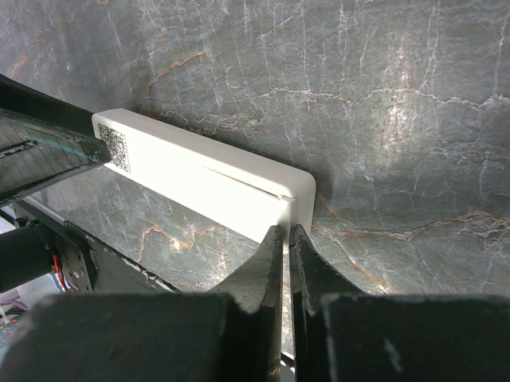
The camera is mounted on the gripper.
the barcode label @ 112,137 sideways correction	Left 10.0 centimeters
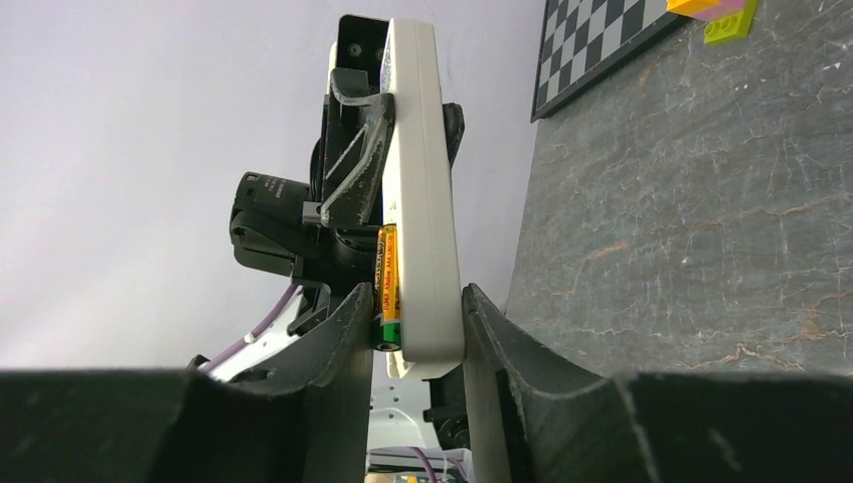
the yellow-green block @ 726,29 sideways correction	Right 22.5 centimeters
